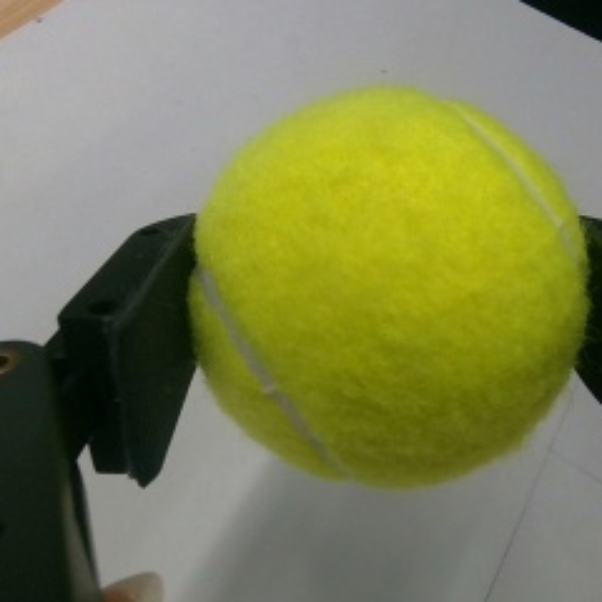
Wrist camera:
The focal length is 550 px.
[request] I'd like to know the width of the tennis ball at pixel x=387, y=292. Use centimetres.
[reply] 6.8
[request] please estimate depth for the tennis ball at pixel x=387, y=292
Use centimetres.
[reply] 8.2
